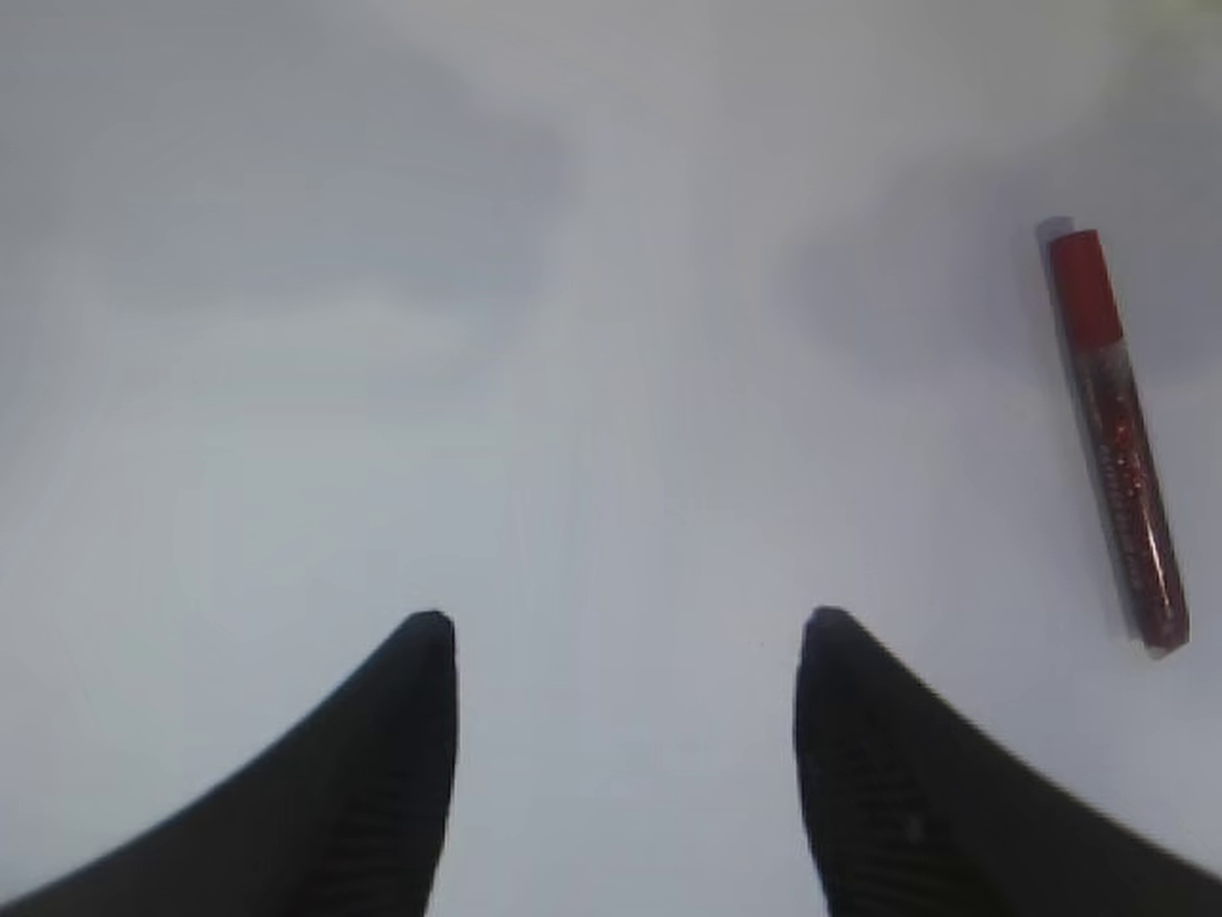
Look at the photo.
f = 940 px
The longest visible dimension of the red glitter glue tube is 12.6 cm.
